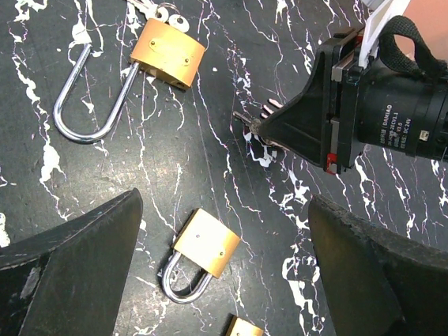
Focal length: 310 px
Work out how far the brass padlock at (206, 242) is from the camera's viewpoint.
0.253 m
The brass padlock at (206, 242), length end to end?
0.071 m
